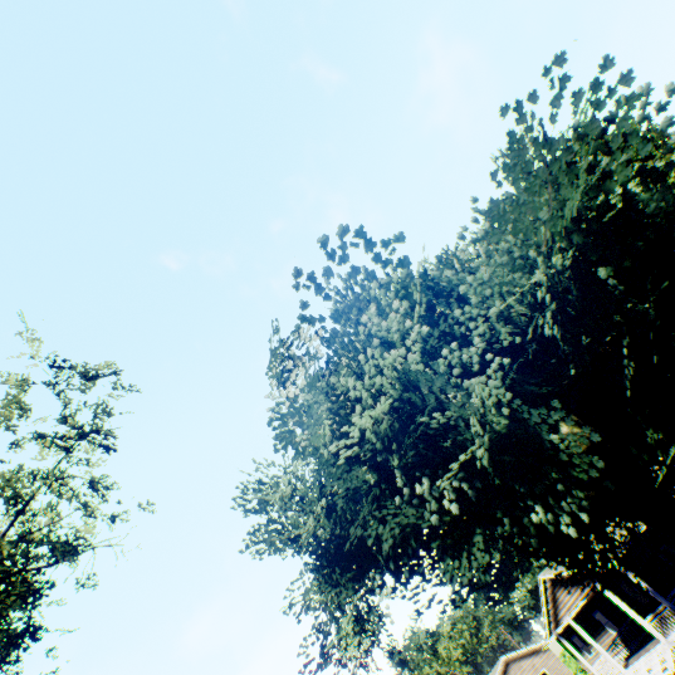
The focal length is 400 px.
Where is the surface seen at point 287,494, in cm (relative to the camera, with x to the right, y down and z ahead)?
(-149, 467, 1162)

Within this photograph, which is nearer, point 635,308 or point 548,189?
point 548,189

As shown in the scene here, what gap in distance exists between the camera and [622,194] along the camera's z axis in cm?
560

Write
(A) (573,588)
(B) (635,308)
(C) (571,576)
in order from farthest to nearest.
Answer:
(A) (573,588)
(C) (571,576)
(B) (635,308)

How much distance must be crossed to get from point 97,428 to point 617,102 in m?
16.5

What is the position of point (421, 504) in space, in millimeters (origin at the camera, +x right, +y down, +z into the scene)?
(1656, 3320, 7838)

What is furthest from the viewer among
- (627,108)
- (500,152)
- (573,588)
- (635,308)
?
(500,152)

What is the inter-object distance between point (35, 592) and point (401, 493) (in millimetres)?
13561

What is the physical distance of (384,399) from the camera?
7035 mm

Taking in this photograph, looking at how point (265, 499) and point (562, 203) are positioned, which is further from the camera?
point (265, 499)

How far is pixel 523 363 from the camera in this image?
9.20 metres

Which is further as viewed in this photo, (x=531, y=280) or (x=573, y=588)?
(x=573, y=588)

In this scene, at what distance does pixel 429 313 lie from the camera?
9001mm

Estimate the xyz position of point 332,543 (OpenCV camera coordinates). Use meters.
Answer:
(-0.14, 5.62, 10.64)

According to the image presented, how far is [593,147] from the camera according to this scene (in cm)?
531

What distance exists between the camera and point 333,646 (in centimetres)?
900

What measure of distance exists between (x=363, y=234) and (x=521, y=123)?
13.8 ft

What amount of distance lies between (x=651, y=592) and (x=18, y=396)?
28.9 metres

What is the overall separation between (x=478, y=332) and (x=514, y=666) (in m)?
52.0

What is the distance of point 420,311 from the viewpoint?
9.22m

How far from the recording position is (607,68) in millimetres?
5012

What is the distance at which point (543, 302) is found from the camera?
28.0 feet

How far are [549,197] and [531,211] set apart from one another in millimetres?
293
